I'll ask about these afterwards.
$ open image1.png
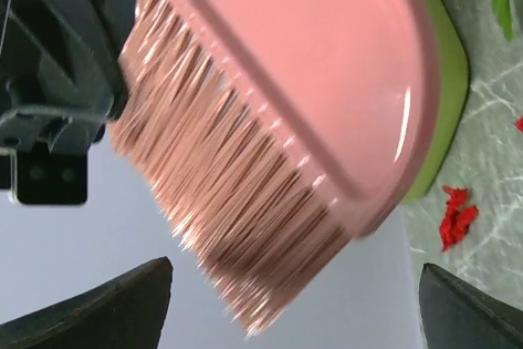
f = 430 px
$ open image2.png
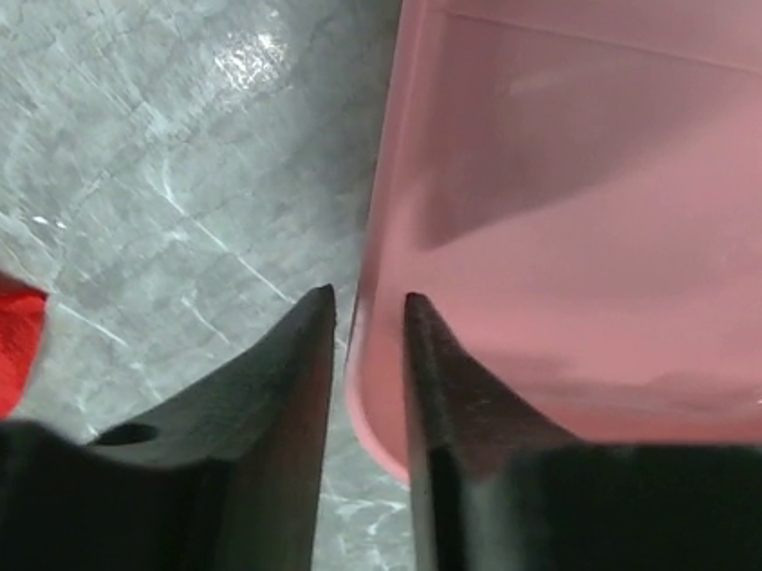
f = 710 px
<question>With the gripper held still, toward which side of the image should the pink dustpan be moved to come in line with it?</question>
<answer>left</answer>
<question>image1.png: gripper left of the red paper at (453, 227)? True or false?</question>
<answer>true</answer>
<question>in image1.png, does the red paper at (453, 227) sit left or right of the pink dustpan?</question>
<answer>right</answer>
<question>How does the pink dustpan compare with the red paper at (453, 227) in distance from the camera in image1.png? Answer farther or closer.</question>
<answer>closer</answer>
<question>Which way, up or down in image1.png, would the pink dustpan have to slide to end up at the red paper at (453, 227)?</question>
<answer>down</answer>
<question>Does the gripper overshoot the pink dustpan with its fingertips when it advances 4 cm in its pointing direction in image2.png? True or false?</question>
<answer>true</answer>
